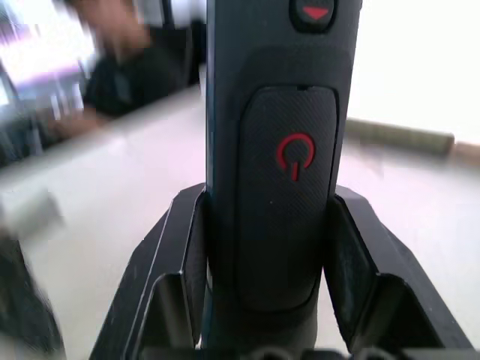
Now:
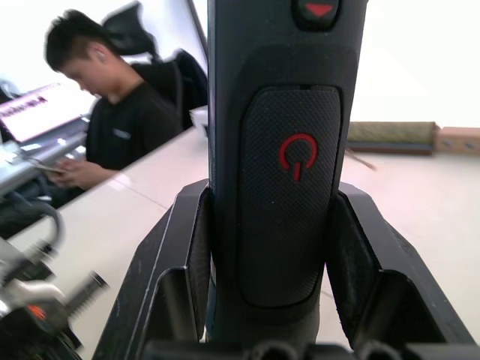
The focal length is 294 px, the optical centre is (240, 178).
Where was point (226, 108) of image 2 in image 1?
on the gripper
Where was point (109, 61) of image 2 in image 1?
[119, 14]
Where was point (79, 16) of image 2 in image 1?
out of view
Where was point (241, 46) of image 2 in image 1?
on the gripper
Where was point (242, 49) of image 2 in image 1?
on the gripper
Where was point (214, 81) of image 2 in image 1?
on the gripper
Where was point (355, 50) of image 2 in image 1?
on the gripper
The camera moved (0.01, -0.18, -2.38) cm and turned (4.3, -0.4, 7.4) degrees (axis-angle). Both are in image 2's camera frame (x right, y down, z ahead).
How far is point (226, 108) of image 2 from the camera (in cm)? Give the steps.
Match in image 1: it moves with the camera, so can't triangulate
Estimated depth ≈ 6.6 cm
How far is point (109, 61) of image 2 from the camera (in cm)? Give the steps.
Match in image 1: (119, 14)
Lens distortion: small
Corrected for the turn = (119, 14) rotated by (-4.3, 0.4, -7.4) degrees = (108, 58)
Disparity in y = 58 - 61 = -3 px, too small to triangulate
Estimated depth ≈ 87.0 cm
